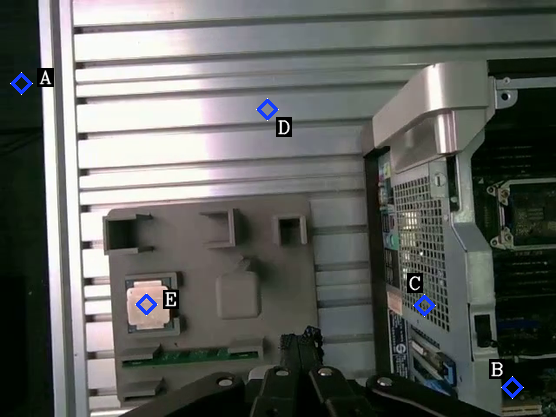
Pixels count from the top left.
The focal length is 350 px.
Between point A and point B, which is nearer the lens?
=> Point B.
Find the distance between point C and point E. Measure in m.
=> Roughly 0.263 metres.
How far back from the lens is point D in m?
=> Roughly 0.380 metres.
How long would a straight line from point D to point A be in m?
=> Roughly 1.278 metres.
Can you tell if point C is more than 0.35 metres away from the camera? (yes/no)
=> No.
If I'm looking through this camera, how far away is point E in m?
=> Roughly 0.350 metres.
